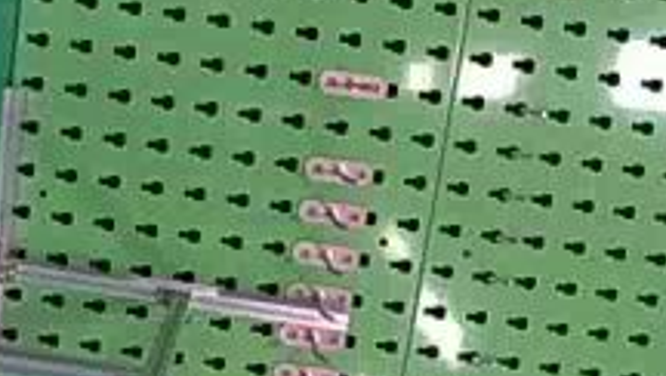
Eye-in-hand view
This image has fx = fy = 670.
How far is the surface at 353,81 from me, looking through this camera?
A: 75 cm
B: 39 cm
=> A
Do you think the surface at 134,1 or the surface at 618,251 is closer to the camera?
A: the surface at 618,251
B: the surface at 134,1
=> B
Tell me how far into the scene the surface at 627,155 sits, measured from the camera.
A: 344 cm
B: 166 cm
C: 80 cm
=> C
what is distance between the surface at 134,1 and the surface at 436,118
A: 75 cm
B: 37 cm
=> B
I'd like to know the distance between the surface at 353,81 and the surface at 627,155.
A: 23 cm
B: 33 cm
=> B
